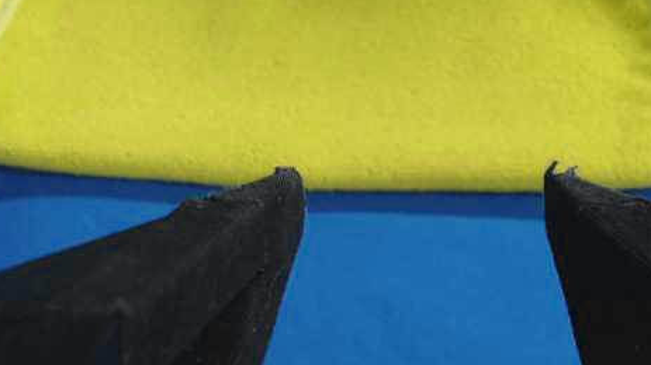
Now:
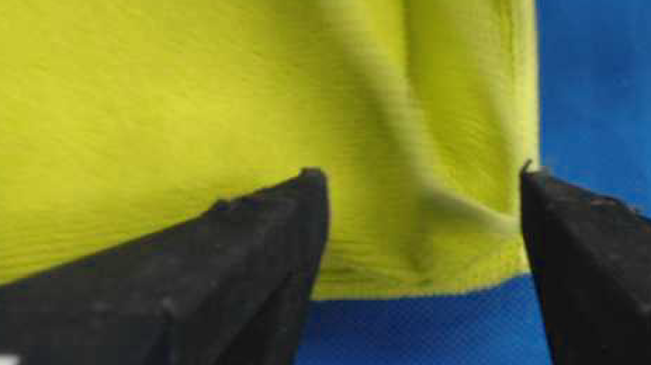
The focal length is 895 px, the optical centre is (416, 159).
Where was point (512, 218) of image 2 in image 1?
moved
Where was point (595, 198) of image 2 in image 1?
on the gripper
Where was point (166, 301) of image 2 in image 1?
on the gripper
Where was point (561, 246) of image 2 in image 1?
on the gripper
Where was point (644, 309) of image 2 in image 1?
on the gripper
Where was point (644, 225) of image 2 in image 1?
on the gripper
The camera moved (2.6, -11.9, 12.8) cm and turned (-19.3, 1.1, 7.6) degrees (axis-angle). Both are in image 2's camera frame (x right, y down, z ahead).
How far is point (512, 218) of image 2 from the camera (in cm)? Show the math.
Match in image 1: it moved, so can't triangulate
Depth by eye ≈ 17.9 cm
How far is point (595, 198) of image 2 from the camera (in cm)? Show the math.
Match in image 1: it moves with the camera, so can't triangulate
Depth by eye ≈ 14.0 cm
